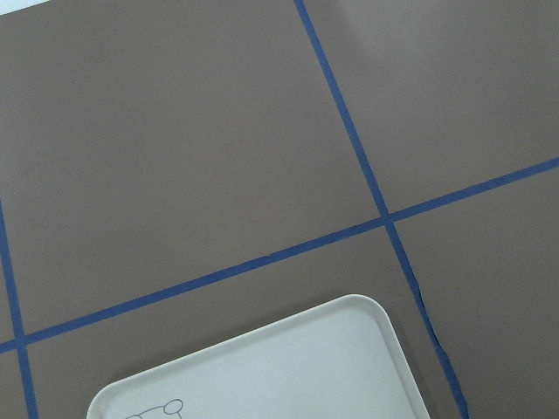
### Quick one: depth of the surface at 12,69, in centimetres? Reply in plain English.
Looking through the camera, the surface at 12,69 is about 49.2 cm away.

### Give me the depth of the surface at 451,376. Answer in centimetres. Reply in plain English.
Measured from the camera, the surface at 451,376 is 39.7 cm away.

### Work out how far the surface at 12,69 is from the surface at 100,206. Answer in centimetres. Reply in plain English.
The surface at 12,69 and the surface at 100,206 are 21.5 cm apart.

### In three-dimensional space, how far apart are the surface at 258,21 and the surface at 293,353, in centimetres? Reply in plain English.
A string stretched from the surface at 258,21 to the surface at 293,353 would measure 38.9 cm.

